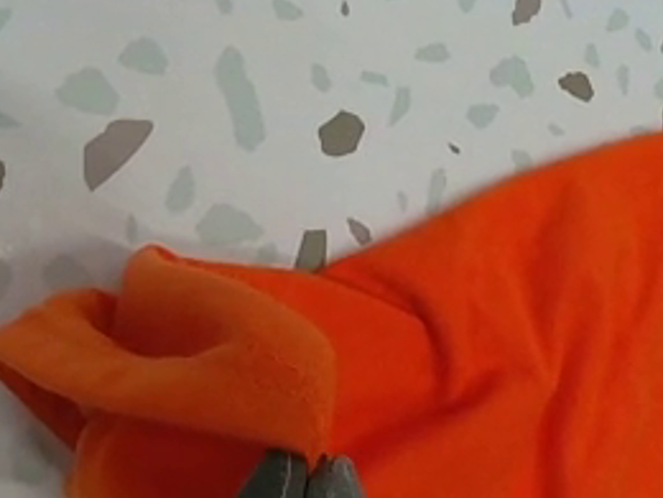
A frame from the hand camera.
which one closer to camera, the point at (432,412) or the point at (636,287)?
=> The point at (432,412).
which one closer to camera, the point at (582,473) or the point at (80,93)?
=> The point at (80,93).
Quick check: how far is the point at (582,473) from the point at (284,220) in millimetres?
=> Around 160 millimeters.
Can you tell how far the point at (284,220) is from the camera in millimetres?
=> Around 324 millimeters.
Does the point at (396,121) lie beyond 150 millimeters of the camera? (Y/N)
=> Y.
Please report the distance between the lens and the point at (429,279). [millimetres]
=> Around 346 millimeters.
